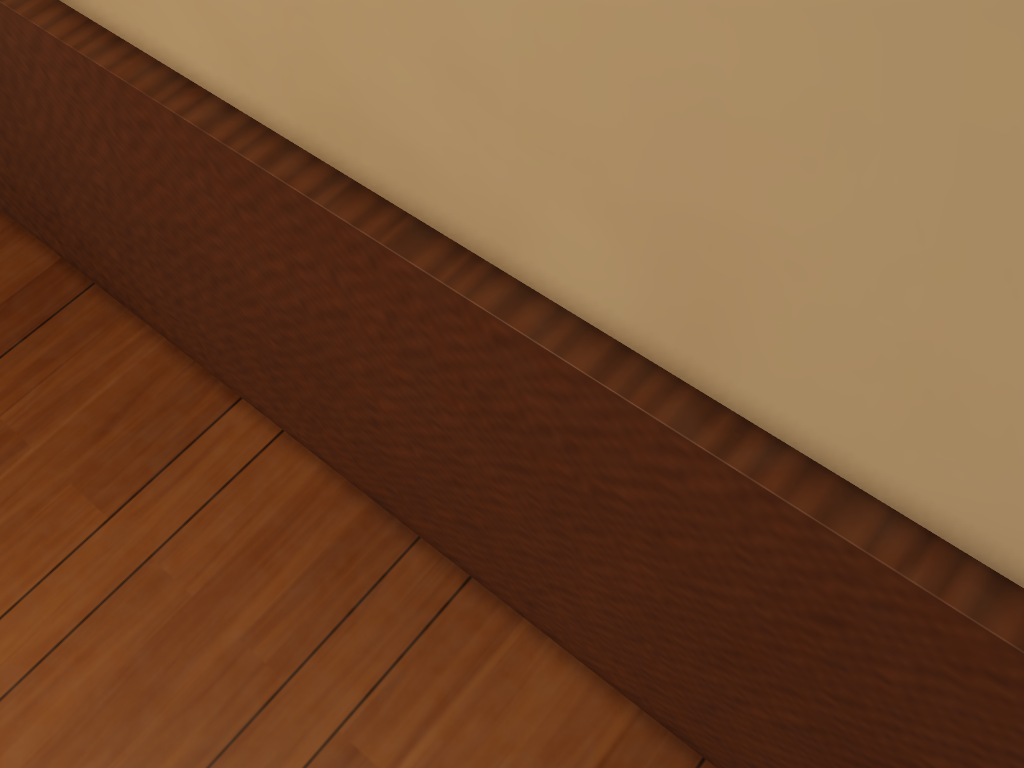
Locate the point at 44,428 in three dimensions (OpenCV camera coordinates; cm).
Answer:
(-99.5, 9.5, 206.2)

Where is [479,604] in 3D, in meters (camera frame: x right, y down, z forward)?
(-0.060, 0.409, 1.795)

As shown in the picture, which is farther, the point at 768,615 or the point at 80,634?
the point at 80,634

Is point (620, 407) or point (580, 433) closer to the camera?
point (620, 407)

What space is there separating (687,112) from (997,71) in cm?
21.2

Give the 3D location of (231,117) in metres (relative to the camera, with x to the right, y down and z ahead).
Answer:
(-0.332, -0.315, 1.147)

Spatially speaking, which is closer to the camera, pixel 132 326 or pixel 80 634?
pixel 80 634

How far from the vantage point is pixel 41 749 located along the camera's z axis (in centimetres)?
170.2

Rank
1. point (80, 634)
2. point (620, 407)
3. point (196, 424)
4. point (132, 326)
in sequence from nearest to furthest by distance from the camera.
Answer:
point (620, 407) → point (80, 634) → point (196, 424) → point (132, 326)

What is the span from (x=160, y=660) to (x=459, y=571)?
56.8 centimetres

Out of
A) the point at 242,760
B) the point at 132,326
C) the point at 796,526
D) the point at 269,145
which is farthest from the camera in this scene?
the point at 132,326

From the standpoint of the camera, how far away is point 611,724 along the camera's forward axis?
1666mm

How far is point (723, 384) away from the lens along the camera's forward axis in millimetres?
872

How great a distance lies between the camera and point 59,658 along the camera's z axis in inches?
70.41

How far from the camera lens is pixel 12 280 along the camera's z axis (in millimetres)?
2291

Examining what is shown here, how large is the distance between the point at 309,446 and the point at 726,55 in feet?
4.922

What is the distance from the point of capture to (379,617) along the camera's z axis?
179.3cm

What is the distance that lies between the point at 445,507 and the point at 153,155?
0.697 metres

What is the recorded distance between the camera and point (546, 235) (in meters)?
0.893

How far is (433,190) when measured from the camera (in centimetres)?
97.6

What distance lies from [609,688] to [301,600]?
59.3cm

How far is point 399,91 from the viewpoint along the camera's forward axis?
0.887m

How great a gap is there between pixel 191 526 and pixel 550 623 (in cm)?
75.3
